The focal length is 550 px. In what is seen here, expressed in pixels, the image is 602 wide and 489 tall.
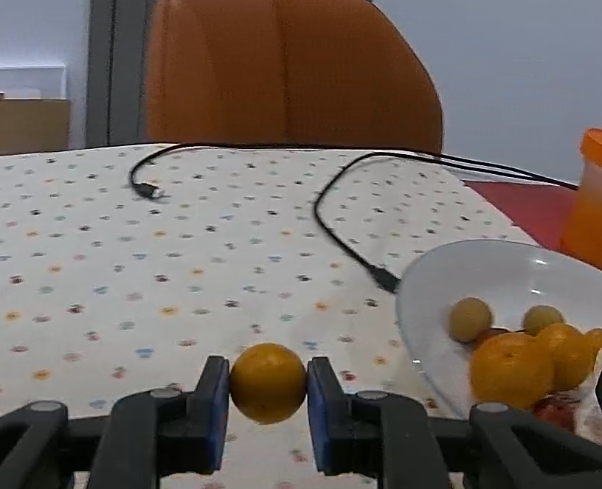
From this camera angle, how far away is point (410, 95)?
770 mm

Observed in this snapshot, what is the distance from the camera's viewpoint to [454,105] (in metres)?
1.362

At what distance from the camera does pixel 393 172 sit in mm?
534

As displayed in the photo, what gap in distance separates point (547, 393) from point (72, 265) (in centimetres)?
28.1

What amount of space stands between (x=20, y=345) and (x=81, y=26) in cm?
146.6

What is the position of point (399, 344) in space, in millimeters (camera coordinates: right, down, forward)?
(57, 58, 310)

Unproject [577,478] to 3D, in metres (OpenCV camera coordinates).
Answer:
(0.040, 0.033, 0.067)

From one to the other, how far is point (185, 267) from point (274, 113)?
1.313ft

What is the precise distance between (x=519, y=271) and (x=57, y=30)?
1517mm

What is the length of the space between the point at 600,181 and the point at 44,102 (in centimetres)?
147.7

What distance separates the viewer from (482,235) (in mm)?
455

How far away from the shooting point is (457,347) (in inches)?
11.94

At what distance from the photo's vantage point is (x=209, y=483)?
209 millimetres

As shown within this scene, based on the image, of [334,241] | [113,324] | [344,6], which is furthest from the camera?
[344,6]

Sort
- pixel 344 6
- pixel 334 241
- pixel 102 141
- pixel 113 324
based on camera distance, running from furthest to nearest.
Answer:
pixel 102 141, pixel 344 6, pixel 334 241, pixel 113 324

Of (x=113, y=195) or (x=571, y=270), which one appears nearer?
(x=571, y=270)

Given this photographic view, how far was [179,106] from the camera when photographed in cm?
53.3

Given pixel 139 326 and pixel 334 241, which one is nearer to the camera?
pixel 139 326

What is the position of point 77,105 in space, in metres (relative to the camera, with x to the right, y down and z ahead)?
(-0.678, -0.425, 1.543)

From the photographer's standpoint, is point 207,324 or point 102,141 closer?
point 207,324

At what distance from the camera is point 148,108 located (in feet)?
1.730

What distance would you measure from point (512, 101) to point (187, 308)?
3.550 ft

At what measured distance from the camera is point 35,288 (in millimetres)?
294
